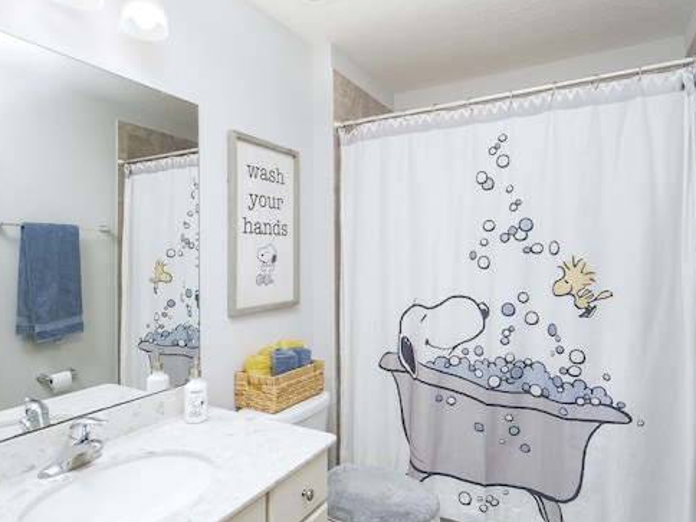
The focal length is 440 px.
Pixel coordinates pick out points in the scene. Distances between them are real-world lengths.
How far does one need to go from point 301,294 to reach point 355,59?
1.30 meters

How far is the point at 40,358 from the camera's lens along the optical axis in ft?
3.61

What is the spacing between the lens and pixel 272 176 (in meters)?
1.94

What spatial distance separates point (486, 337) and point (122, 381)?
1.42m

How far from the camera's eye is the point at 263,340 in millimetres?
1892

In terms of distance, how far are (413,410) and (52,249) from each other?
1582 mm

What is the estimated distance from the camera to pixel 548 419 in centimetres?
180

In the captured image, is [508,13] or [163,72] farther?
[508,13]

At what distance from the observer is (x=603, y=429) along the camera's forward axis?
1.71 meters

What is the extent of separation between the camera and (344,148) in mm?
2217

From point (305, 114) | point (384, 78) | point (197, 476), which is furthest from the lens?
point (384, 78)

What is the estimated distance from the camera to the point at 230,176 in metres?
1.69

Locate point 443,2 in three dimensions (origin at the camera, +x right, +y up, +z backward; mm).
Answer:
(393, 1078, -1883)

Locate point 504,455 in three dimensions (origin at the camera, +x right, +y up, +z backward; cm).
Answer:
(66, -82, -188)

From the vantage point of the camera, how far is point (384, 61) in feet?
7.90

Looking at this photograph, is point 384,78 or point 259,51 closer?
point 259,51

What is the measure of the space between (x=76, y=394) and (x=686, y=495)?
6.69 feet

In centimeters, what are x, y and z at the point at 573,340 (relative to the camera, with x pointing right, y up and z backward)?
(88, -31, -176)

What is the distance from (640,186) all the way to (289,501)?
163 centimetres

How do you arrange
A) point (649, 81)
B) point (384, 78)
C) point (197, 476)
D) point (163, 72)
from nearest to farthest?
point (197, 476)
point (163, 72)
point (649, 81)
point (384, 78)

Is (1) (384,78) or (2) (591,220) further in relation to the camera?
(1) (384,78)

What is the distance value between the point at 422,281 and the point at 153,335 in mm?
1177

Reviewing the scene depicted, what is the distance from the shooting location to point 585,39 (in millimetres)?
2241
